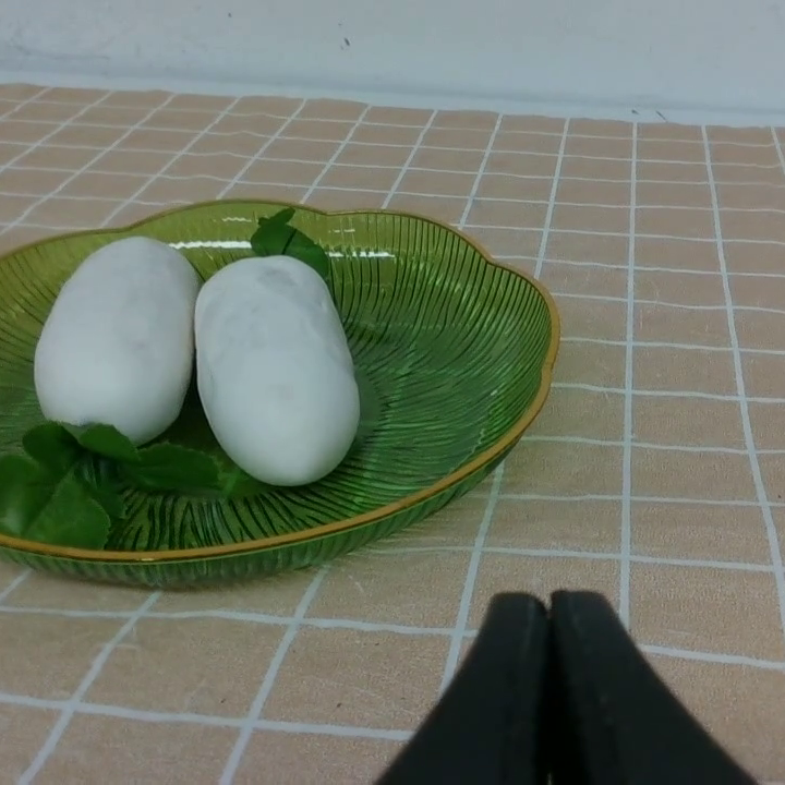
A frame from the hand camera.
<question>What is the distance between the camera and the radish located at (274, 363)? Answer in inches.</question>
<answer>approximately 12.9 in</answer>
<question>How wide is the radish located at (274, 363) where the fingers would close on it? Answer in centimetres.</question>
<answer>approximately 5.2 cm</answer>
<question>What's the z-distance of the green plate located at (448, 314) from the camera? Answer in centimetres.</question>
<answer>approximately 42.9 cm</answer>
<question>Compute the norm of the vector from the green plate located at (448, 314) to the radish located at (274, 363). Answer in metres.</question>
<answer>approximately 0.116 m</answer>
